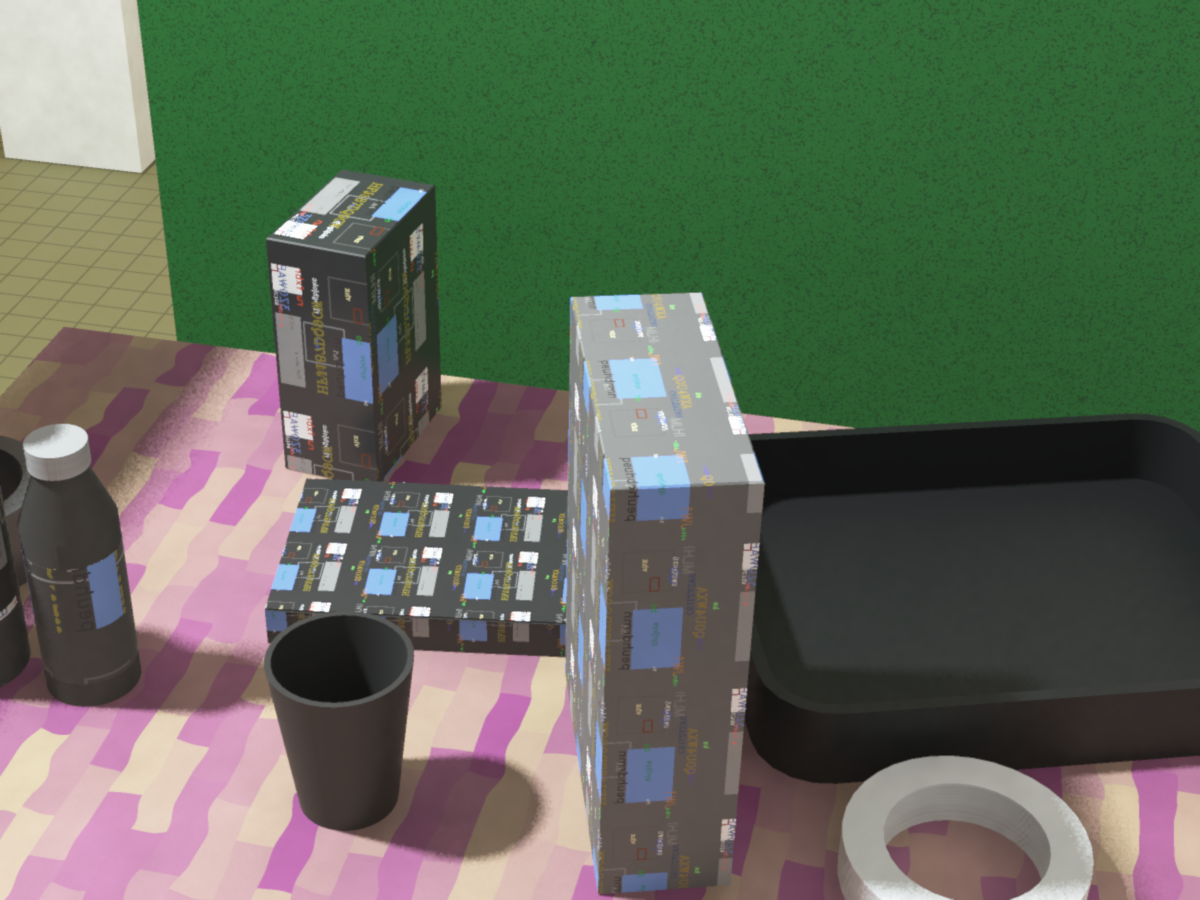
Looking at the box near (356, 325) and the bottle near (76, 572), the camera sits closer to the bottle.
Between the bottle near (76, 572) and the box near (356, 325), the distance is twenty-three centimetres.
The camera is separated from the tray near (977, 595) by one hundred five centimetres.
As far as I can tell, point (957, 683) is ninety-nine centimetres from the camera.
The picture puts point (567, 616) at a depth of ninety-six centimetres.
